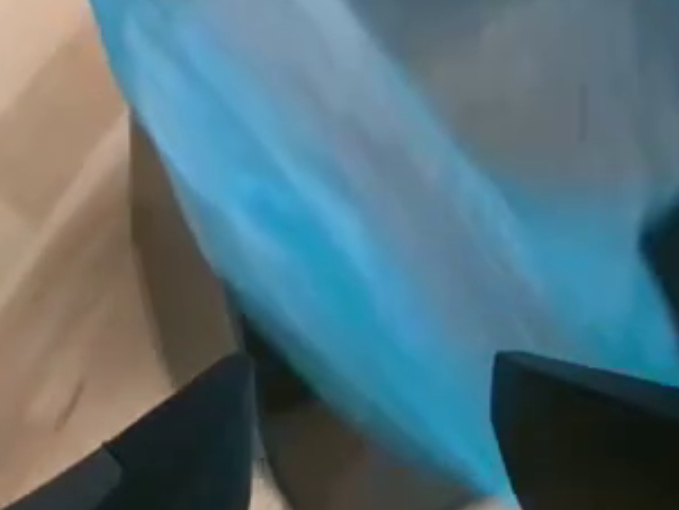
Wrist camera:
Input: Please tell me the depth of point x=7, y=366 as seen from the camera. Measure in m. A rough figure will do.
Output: I'd say 0.34 meters.
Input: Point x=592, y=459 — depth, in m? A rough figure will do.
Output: Estimated at 0.07 meters.
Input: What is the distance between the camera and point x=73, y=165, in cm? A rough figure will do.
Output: Around 37 centimeters.
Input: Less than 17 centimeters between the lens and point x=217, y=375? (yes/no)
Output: yes
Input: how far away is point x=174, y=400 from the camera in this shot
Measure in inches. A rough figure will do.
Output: 3 inches from the camera.
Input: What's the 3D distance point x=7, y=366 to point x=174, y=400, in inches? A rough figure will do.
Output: About 11 inches, straight-line.
